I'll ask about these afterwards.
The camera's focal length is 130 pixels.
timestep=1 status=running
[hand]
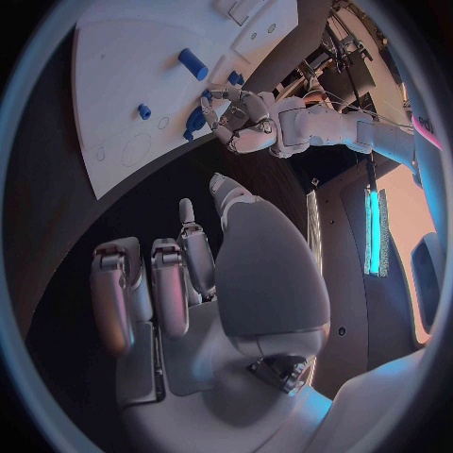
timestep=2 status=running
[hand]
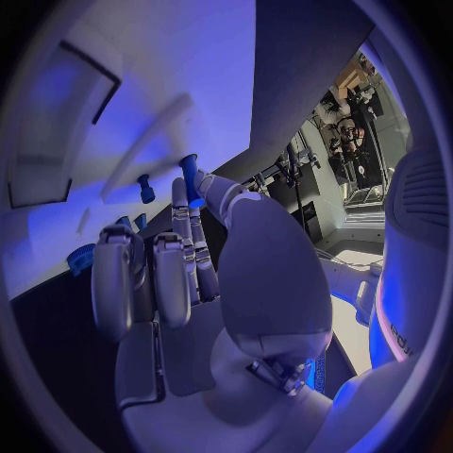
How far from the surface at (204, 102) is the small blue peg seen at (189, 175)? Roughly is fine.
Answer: Looks like 6 cm.
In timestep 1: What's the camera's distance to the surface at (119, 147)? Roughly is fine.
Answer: I'd estimate 14 cm.
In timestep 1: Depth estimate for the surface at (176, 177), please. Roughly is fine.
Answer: I'd say 39 cm.
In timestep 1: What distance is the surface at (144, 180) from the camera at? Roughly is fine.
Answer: I'd estimate 30 cm.
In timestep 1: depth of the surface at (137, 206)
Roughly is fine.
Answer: Maybe 29 cm.
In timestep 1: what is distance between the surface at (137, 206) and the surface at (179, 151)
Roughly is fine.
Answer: It's about 19 cm.
